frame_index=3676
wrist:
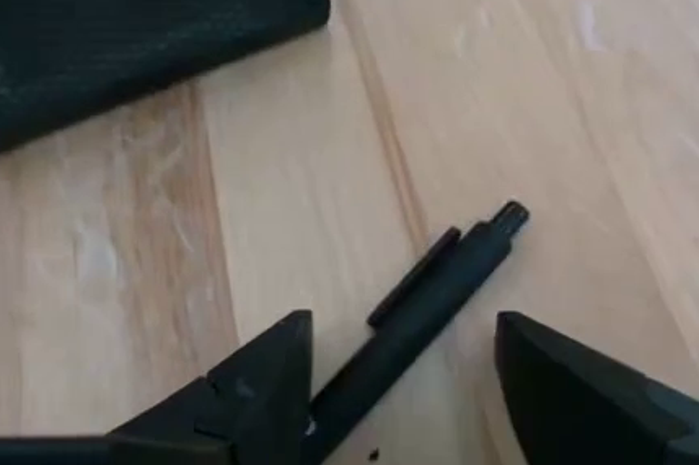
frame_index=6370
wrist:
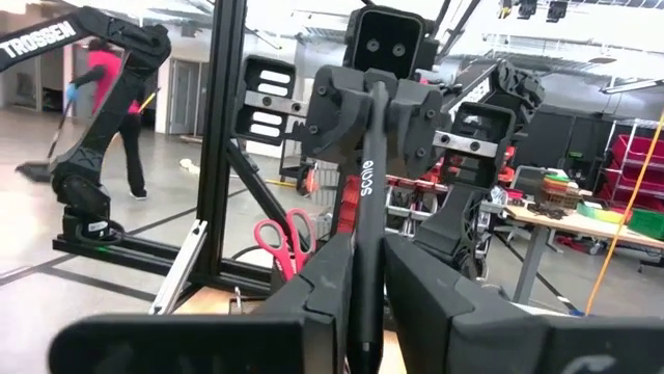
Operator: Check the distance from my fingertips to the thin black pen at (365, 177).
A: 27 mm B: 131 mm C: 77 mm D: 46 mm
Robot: A
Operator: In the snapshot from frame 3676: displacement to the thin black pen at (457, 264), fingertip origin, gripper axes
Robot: Right by 12 mm; up by 10 mm; forward by 11 mm.
